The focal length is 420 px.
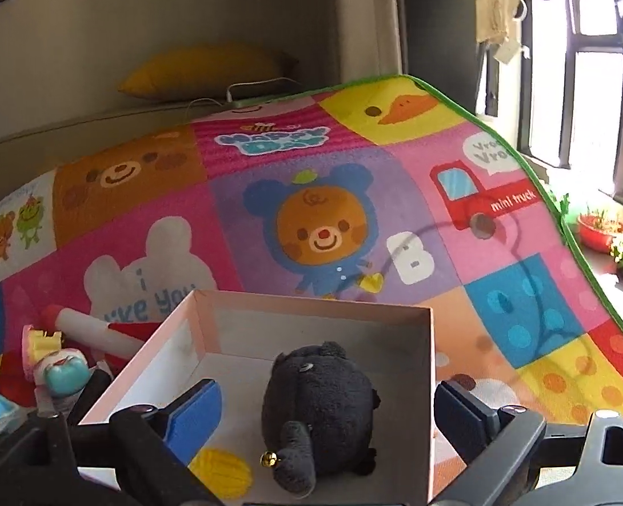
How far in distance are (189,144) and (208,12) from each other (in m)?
0.836

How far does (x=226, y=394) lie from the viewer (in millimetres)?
316

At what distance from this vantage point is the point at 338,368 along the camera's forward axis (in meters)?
0.233

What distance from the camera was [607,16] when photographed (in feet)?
6.075

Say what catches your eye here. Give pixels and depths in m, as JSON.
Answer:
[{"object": "yellow cushion", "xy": [205, 69], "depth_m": 0.916}, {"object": "black plush toy", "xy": [319, 403], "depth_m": 0.216}]

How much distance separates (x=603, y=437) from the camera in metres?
0.067

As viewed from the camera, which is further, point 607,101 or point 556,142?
point 556,142

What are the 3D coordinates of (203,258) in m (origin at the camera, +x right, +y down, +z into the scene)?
(-0.104, 0.005, 0.404)

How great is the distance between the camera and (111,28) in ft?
3.543

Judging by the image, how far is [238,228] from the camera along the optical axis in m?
0.409

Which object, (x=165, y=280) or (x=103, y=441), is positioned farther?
(x=165, y=280)

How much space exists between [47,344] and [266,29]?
106.4 centimetres

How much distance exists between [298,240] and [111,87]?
107.0 centimetres

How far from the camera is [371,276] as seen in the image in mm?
398

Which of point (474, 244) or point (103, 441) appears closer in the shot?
point (103, 441)

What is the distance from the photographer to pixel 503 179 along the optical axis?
1.396 feet

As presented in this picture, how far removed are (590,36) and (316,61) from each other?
223.9cm

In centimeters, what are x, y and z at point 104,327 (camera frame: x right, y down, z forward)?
(-19.0, 6.5, 35.4)
